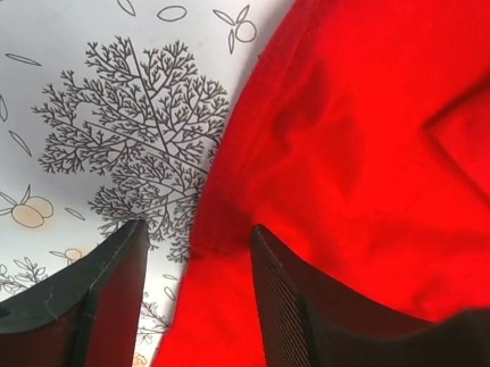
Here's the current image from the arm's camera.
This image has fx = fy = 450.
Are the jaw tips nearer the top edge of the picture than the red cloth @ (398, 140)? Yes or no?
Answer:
No.
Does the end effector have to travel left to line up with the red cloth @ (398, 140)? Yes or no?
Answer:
no
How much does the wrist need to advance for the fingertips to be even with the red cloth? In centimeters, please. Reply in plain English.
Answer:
Around 1.5 centimeters forward.
